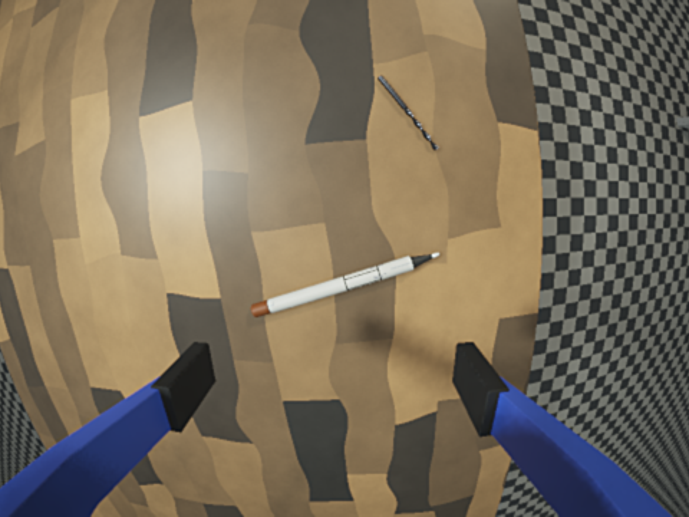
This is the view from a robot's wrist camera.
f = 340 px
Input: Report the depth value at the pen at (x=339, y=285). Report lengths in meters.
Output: 0.229 m
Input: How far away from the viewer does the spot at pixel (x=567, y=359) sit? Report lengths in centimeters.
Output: 101.2 cm
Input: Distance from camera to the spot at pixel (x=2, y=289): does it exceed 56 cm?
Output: no
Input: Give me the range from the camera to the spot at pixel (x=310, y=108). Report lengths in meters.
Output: 0.215 m
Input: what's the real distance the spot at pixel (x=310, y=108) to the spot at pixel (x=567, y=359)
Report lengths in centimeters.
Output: 125.0 cm
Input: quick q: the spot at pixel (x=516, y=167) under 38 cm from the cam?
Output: yes
